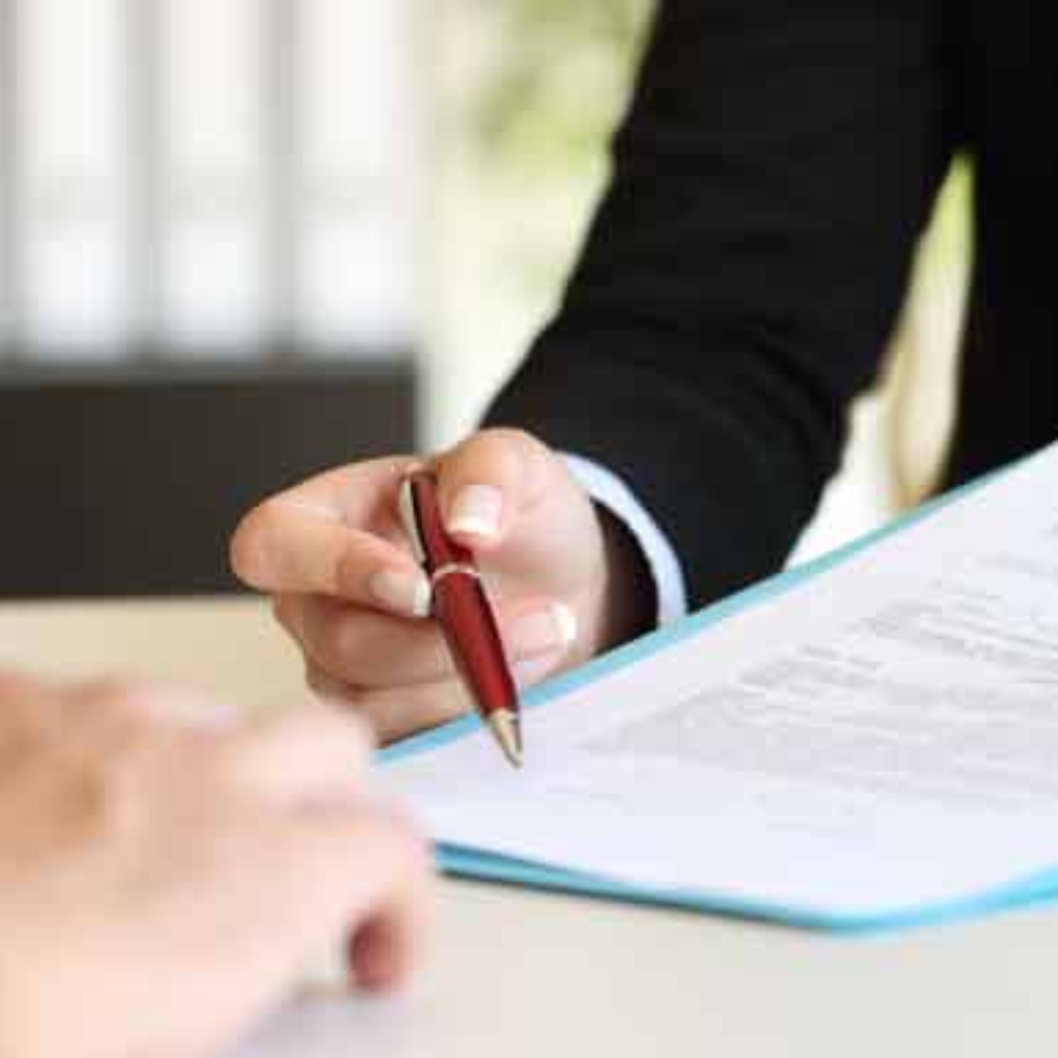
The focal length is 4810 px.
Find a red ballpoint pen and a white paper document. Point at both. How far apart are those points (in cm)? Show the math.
Red ballpoint pen: at (461, 613), depth: about 129.2 cm
White paper document: at (1020, 684), depth: about 124.8 cm
Gap across the image: about 14.9 cm
Depth gap = 129.2 - 124.8 = 4.4 cm
Total distance = sqrt(gap across the image^2 + depth gap^2) = sqrt(14.9^2 + 4.4^2) = 15.5 cm
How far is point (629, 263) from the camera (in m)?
1.812
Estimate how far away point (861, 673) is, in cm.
126.8
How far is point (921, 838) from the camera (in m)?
1.149
